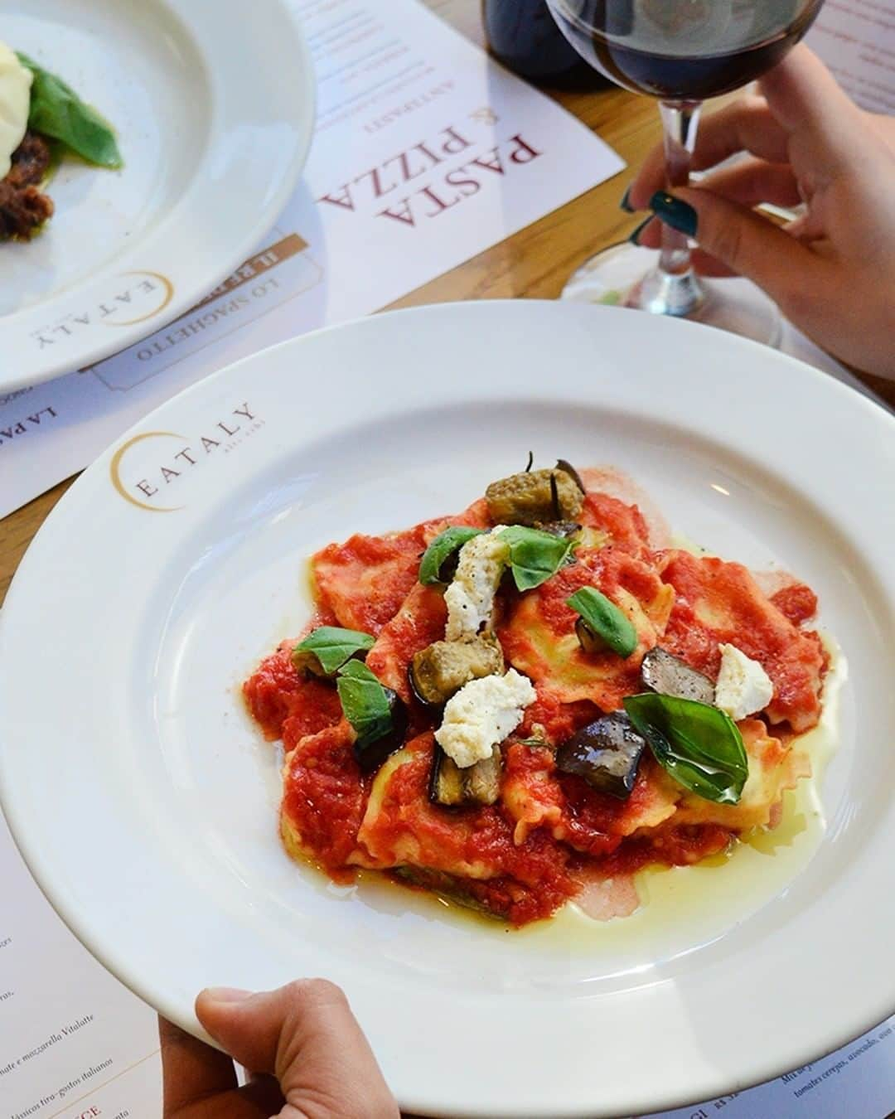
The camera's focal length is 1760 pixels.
Say the depth of the wine glass base. Report lengths in millimetres. Answer in a sentence.
It's about 660 millimeters away.
please estimate depth for the wine glass stem at (676, 246)
Report lengths in millimetres. Tell me briefly.
Looks like 646 millimeters.
Does the surface at (112, 7) sit beyond the 550 millimeters mark from the camera? Reply YES or NO.
YES
Depth reading at the roasted eggplant slice at (444, 888)? Report lengths in millimetres. Answer in a sentence.
Its depth is about 510 millimeters.
Work out how far the surface at (215, 257) is from the camera's viewpoint. Report lengths in millimetres. Tell me briefly.
About 636 millimeters.
Could you tell me how far apart the green leaf garnish at (693, 744) and the wine glass base at (712, 311) really are? Report lengths in millimetres. Answer in a sentence.
It comes to 216 millimeters.
Give me the depth of the green leaf garnish at (693, 744). Report lengths in millimetres. Answer in a sentence.
The camera is 503 millimeters from the green leaf garnish at (693, 744).
Measure the straight-line distance from the roasted eggplant slice at (444, 888) to the surface at (795, 735). Report lengths in millimetres. Tell me briefly.
About 116 millimeters apart.
